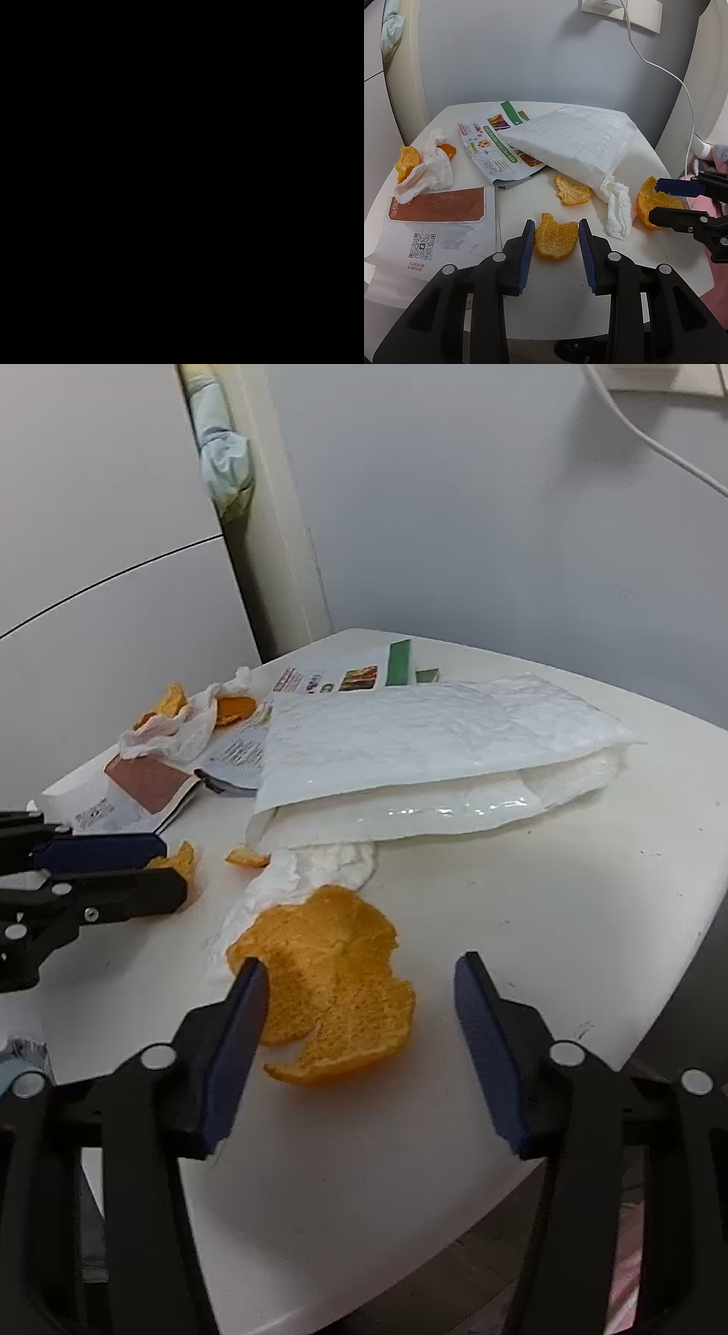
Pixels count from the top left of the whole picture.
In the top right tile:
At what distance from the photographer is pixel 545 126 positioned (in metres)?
0.18

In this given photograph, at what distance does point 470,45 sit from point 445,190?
290 millimetres

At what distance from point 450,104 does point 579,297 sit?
41.7 centimetres

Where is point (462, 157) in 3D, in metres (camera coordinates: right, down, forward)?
(-0.097, -0.028, 0.182)

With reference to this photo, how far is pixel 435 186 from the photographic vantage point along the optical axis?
142mm

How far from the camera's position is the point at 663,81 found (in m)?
0.28

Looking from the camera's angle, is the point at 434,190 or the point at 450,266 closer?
the point at 450,266

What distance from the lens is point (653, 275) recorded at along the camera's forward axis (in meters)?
0.06

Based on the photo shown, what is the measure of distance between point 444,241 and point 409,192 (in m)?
0.07

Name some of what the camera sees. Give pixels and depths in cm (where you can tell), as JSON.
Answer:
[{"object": "leaflet", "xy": [491, 151], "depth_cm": 18.9}, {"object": "small peel", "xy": [555, 241], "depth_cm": 11.7}, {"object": "white cable", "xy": [691, 107]}, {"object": "white table", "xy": [664, 252], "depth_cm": 11.6}, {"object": "white bubble mailer", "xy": [572, 143], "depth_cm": 15.5}, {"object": "QR-code paper", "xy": [426, 224], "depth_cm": 12.1}]

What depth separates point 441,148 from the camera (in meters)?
0.18

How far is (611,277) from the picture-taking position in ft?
0.21

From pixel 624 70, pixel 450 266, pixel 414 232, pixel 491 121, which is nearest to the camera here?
pixel 450 266

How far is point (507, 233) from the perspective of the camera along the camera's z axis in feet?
0.41

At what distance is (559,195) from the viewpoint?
152 mm

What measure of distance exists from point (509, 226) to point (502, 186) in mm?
41

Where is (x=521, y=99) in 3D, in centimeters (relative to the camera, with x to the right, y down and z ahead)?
(-5.4, -17.4, 33.3)

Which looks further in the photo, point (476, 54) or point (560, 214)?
point (476, 54)
